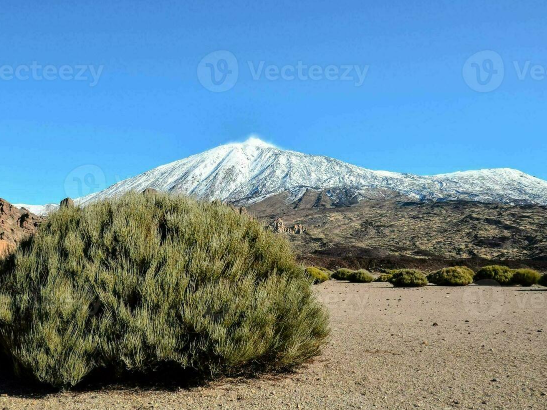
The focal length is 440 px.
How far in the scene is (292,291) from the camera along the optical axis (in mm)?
5662

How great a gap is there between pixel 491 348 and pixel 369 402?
11.3ft

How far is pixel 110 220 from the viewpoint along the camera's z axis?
571cm

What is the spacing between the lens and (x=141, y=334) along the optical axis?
15.0ft

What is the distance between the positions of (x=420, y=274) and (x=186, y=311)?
61.3 feet

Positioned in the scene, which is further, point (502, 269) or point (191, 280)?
point (502, 269)

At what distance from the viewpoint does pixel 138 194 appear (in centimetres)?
650

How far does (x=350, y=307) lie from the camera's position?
41.9 feet

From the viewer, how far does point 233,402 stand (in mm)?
4506

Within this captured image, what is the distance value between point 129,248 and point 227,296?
4.32 ft

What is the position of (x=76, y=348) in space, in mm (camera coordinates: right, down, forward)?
(-2001, 1460, 4392)

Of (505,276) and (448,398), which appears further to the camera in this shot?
(505,276)

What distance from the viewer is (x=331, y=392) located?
4933 millimetres

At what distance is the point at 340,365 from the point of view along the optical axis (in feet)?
19.9

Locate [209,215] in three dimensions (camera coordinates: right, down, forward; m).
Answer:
(-0.88, 0.15, 5.98)

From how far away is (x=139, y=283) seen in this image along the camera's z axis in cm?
486

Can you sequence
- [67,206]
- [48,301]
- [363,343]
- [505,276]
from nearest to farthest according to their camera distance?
[48,301] → [67,206] → [363,343] → [505,276]

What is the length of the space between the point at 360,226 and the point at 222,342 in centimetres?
6257

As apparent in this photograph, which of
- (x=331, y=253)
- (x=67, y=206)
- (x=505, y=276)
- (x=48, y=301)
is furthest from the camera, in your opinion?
(x=331, y=253)

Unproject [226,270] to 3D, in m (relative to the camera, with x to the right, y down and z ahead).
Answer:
(-0.59, 0.81, 5.43)

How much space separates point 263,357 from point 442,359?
2.69 metres

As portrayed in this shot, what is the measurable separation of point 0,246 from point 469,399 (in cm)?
2937

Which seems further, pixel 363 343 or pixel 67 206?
pixel 363 343
